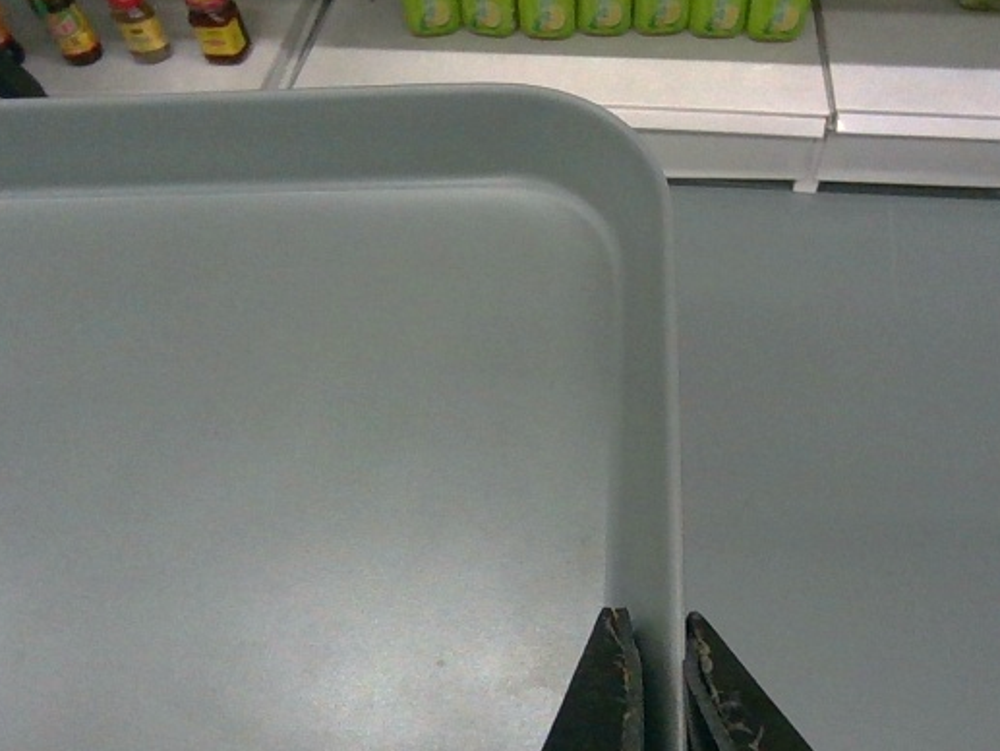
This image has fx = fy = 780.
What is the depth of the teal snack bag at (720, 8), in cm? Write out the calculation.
Real size ≈ 9.2 cm
Endpoints: (689, 8), (745, 8)
Apparent size = 745 − 689 = 56 px
Distance from the camera = focal length × real size ÷ apparent size = 780 × 9.2 ÷ 56 = 128.1 cm
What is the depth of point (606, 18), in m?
1.290
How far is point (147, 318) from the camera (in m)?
0.137
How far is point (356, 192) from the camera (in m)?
0.145
